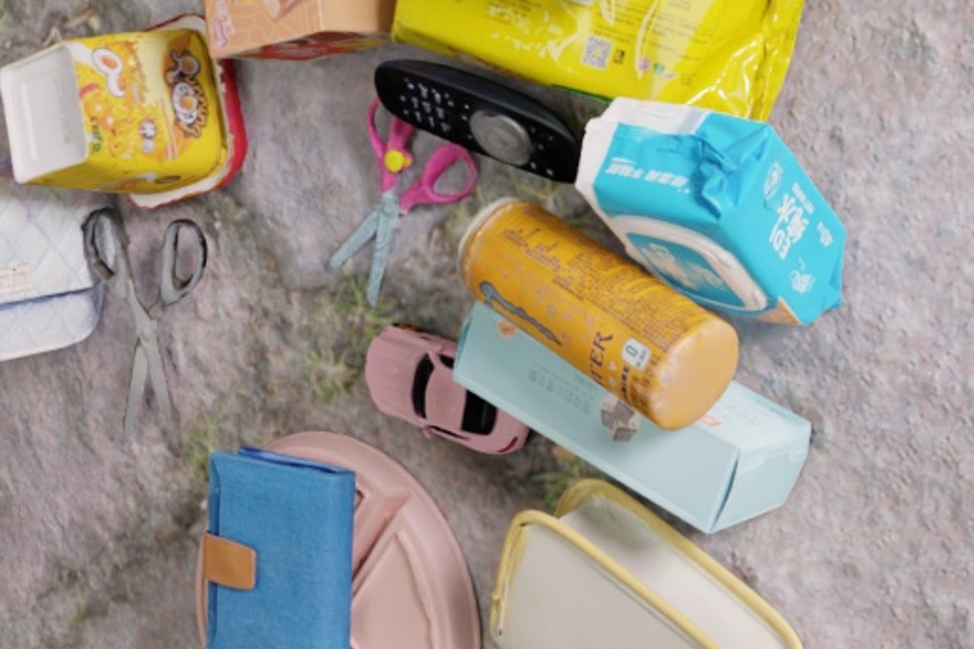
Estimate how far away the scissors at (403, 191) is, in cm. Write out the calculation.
Edges: (458, 144), (368, 306)
Actual span across the line of sight: about 10.9 cm
Span in the image = sqrt((458 - 368)^2 + (306 - 144)^2) = 185 px
Focal length: about 1740 px
Distance from the camera = focal length * actual span / span in the image = 1740 * 10.9 / 185 = 102.5 cm
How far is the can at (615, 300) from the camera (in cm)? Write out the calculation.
Edges: (469, 225), (722, 394)
Actual span across the line of sight: about 14.9 cm
Span in the image = sqrt((722 - 469)^2 + (394 - 225)^2) = 304 px
Distance from the camera = focal length * actual span / span in the image = 1740 * 14.9 / 304 = 85.3 cm
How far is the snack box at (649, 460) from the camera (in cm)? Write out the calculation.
Edges: (467, 316), (788, 496)
Actual span across the line of sight: about 18.9 cm
Span in the image = sqrt((788 - 467)^2 + (496 - 316)^2) = 368 px
Distance from the camera = focal length * actual span / span in the image = 1740 * 18.9 / 368 = 89.4 cm
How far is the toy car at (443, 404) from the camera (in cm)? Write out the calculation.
Edges: (365, 357), (529, 432)
Actual span across the line of sight: about 10.3 cm
Span in the image = sqrt((529 - 365)^2 + (432 - 357)^2) = 180 px
Distance from the camera = focal length * actual span / span in the image = 1740 * 10.3 / 180 = 99.6 cm
